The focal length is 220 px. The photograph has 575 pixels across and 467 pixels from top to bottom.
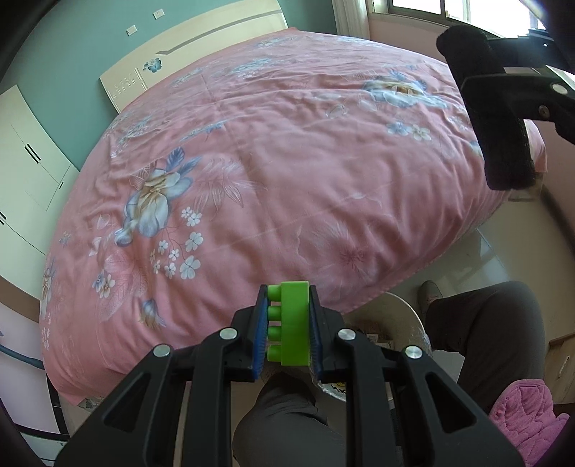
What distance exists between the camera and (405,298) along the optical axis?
67.5 cm

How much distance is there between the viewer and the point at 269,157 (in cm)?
33.5

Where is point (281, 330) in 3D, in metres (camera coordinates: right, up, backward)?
(-0.004, -0.045, -0.101)

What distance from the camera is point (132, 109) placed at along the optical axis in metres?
1.134

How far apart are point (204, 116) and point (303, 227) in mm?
488

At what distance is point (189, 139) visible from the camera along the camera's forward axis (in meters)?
0.444

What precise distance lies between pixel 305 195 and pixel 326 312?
201 mm

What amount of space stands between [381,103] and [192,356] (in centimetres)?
48.6

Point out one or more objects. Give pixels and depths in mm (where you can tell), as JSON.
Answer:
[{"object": "pink floral cover", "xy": [288, 162], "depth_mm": 318}, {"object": "pink slipper", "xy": [525, 413]}, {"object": "green toy brick", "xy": [293, 323], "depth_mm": 102}]

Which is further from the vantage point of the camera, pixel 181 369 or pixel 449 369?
pixel 449 369

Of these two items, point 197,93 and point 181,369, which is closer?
point 181,369

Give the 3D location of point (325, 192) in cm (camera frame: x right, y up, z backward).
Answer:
(4.5, 5.9, -27.3)

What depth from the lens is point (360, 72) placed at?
46.4 cm

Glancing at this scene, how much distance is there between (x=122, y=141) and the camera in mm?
723

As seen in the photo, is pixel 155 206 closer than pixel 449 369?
Yes

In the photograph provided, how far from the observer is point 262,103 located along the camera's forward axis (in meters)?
0.471

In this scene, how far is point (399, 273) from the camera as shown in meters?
0.322

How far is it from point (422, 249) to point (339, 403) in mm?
581
